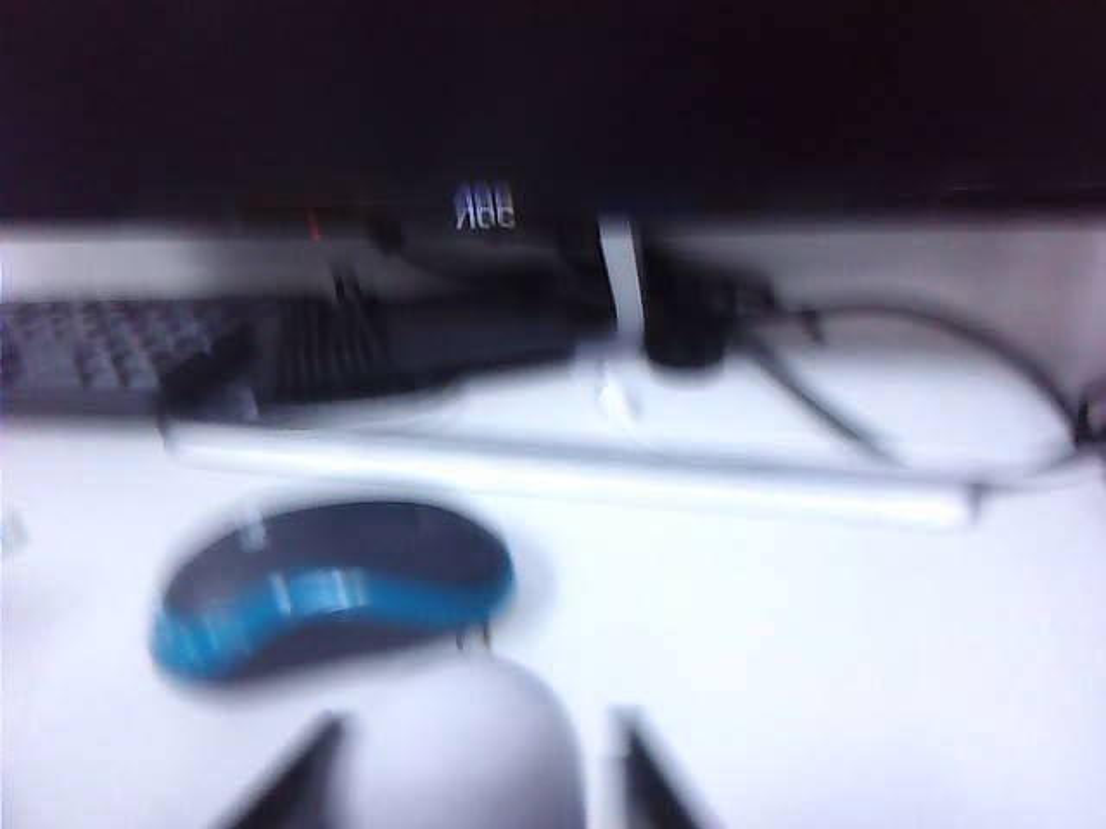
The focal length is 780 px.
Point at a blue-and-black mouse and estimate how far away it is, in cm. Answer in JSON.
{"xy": [308, 586], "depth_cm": 19.6}
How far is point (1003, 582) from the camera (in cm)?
22.6
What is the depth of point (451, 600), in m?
0.206
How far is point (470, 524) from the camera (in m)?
0.231
